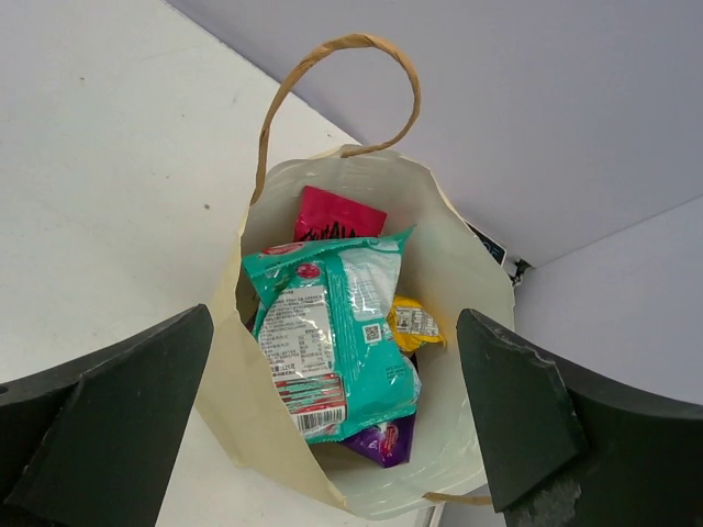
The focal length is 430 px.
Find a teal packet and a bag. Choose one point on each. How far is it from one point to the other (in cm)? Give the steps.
Teal packet: pixel (343, 376), depth ≈ 30.2 cm
Bag: pixel (450, 273), depth ≈ 33.6 cm
Offset in the image plane ≈ 11.0 cm
Depth offset = 33.6 − 30.2 = 3.4 cm
Distance = √(offset in the image plane² + depth offset²) = √(11.0² + 3.4²) = 11.5 cm
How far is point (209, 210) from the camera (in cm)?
50.7
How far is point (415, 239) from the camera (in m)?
0.343
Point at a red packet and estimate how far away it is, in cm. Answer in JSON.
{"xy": [327, 216], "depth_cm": 32.5}
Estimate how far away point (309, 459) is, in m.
0.219
